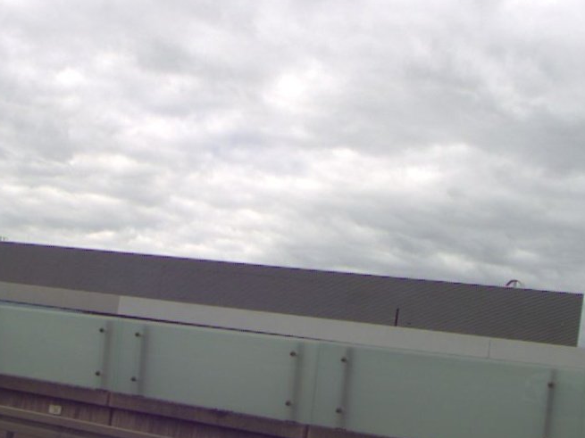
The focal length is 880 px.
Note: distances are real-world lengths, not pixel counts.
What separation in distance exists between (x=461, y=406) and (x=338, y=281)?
6822 cm

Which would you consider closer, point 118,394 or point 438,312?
point 118,394

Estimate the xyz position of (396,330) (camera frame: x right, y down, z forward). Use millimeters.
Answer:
(7739, 8215, 68219)

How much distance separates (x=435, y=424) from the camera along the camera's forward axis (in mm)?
10224

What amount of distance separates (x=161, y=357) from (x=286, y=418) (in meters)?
1.99

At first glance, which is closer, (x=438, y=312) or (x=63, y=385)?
(x=63, y=385)

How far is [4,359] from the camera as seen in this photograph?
12883 mm

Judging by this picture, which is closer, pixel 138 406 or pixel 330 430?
pixel 330 430

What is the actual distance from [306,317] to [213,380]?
67.3m

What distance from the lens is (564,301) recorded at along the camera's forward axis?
73.1 m

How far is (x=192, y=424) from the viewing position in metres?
11.4

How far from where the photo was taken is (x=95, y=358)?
1225 cm

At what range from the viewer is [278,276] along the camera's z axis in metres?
79.8

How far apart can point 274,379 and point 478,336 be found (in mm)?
57502

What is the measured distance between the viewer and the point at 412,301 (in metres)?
76.2

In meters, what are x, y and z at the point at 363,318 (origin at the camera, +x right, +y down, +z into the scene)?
(5.95, 8.30, 77.00)

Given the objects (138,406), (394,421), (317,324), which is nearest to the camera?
(394,421)

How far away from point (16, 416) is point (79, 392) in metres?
1.28

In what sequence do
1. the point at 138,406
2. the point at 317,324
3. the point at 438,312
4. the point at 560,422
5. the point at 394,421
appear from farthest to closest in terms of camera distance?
the point at 438,312 > the point at 317,324 > the point at 138,406 > the point at 394,421 > the point at 560,422

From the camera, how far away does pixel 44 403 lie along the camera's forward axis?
12399mm

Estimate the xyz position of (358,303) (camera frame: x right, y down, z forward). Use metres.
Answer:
(5.61, 7.10, 77.47)

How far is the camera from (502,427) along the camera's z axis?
32.5 feet

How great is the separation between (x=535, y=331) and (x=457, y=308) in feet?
20.4
